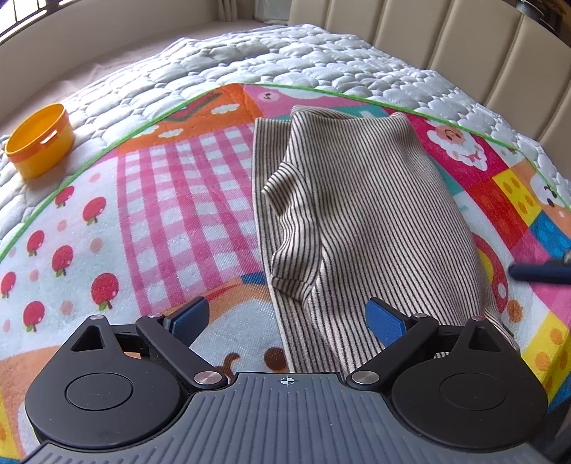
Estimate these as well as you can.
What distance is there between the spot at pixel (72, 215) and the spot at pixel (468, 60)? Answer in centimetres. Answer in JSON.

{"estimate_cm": 84.8}

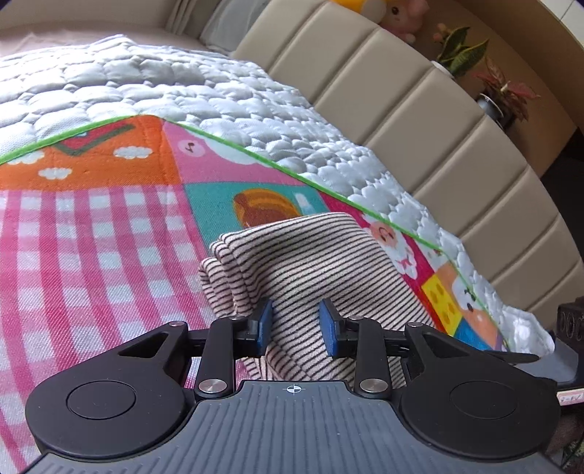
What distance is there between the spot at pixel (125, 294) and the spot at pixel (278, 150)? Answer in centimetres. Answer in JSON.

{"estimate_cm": 30.6}

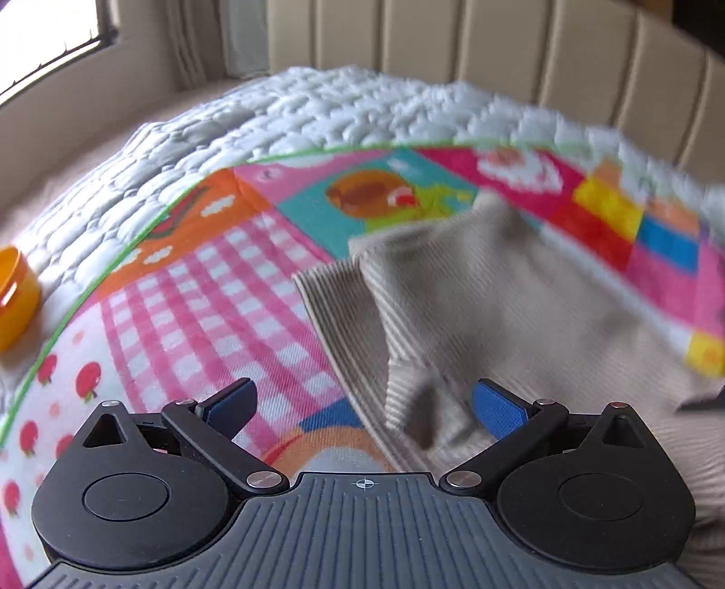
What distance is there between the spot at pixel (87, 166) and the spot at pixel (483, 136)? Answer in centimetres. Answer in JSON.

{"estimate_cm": 109.3}

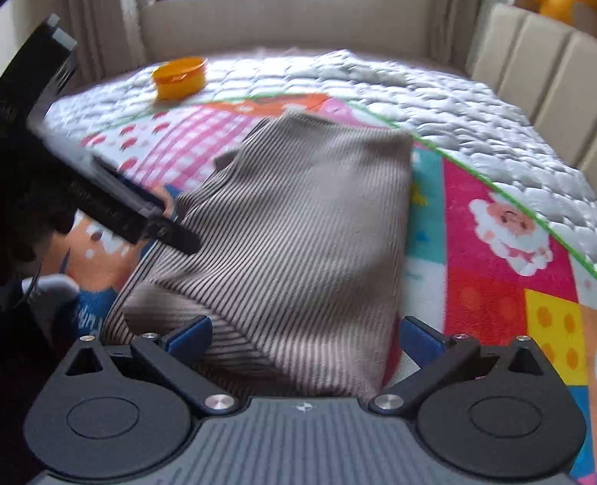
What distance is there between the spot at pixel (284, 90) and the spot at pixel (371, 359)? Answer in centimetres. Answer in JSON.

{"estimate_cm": 49.0}

